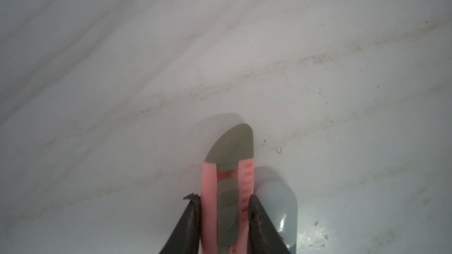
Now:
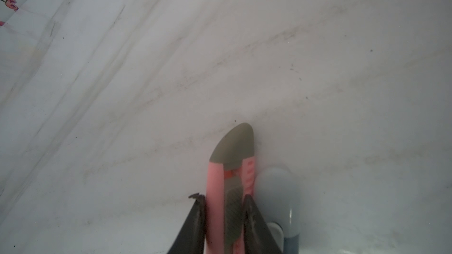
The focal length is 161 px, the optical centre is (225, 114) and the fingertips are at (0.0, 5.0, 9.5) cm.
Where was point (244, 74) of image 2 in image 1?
[274, 91]
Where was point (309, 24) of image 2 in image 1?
[334, 54]
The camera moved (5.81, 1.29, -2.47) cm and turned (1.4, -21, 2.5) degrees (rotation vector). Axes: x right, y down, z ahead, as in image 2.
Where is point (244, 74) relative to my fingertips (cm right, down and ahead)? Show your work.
Same point in image 1: (274, 91)
Lens distortion: small
With the camera's turn undone = (274, 91) rotated by (-1.4, 21, -2.5) degrees = (349, 87)
Shift in x = 349 - 244 = 105 px
Pixels from centre = 349 - 225 = 124 px
Depth = (focal length * move right - pixels from centre * move ahead) / shift = (161 * 5.81 - 124 * (-2.47)) / 105 = (935.41 - (-306.28)) / 105 = 1241.69 / 105 = 11.8 cm
Right of the camera = (x - centre x) * depth / focal length = (244 - 225) * 11.8 / 161 = 1.4 cm
Down from the camera = (y - centre y) * depth / focal length = (74 - 114) * 11.8 / 161 = -2.9 cm
From the fingertips = (right, down, depth) - fingertips = (1.4, -2.9, 11.8) - (0.0, 5.0, 9.5) = (1.4, -7.9, 2.3) cm
Would the fingertips close on that exact spot? no
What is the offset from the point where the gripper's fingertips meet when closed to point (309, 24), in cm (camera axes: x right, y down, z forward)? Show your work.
Same point in image 1: (334, 54)
Lens distortion: small
With the camera's turn undone = (334, 54) rotated by (-1.4, 21, -2.5) degrees = (449, 25)
Shift in x = 449 - 309 = 140 px
Pixels from centre = 449 - 225 = 224 px
Depth = (focal length * move right - pixels from centre * move ahead) / shift = (161 * 5.81 - 224 * (-2.47)) / 140 = (935.41 - (-553.28)) / 140 = 1488.69 / 140 = 10.6 cm
Right of the camera ≈ 5.5 cm
Down from the camera ≈ -5.5 cm
From the fingertips = (right, down, depth) - fingertips = (5.5, -5.5, 10.6) - (0.0, 5.0, 9.5) = (5.5, -10.5, 1.1) cm
Would the fingertips close on that exact spot? no
